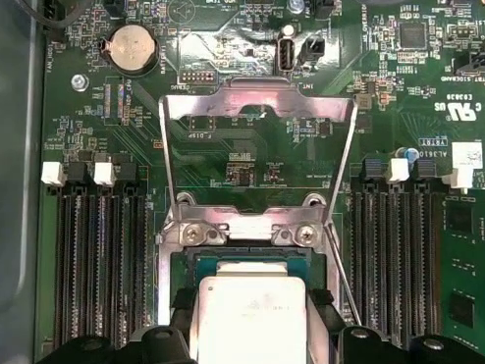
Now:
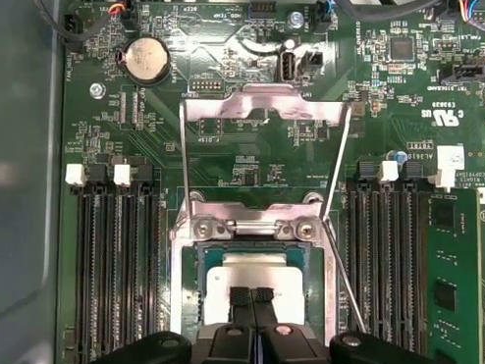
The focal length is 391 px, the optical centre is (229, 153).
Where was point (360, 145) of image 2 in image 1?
[367, 142]
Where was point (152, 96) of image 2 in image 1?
[139, 88]
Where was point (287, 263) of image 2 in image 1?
[288, 272]
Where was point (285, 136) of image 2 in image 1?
[283, 132]
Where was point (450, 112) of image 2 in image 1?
[466, 105]
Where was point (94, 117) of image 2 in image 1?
[76, 111]
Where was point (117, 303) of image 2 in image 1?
[100, 313]
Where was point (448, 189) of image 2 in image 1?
[465, 191]
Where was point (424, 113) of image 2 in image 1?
[438, 106]
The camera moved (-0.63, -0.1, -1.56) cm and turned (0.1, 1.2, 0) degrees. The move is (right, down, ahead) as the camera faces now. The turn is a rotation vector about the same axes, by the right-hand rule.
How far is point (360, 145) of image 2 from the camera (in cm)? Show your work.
Same point in image 1: (367, 142)
Lens distortion: small
With the camera's turn undone = (367, 142) rotated by (-0.1, -1.2, 0) degrees = (358, 143)
Shift in x = 358 - 360 = -2 px, too small to triangulate
Depth by eye ≈ 18.5 cm
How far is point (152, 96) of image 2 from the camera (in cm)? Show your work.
Same point in image 1: (139, 88)
Lens distortion: small
With the camera's turn undone = (139, 88) rotated by (-0.1, -1.2, 0) degrees = (130, 88)
Shift in x = 130 - 152 = -22 px
Pixels from centre = 130 - 229 = -99 px
Depth = (focal length · move right - pixels from centre · move ahead) / shift = (391 · (-0.63) - (-99) · (-1.56)) / (-22) = (-246.33 - 154.44) / (-22) = -400.77 / (-22) = 18.2 cm
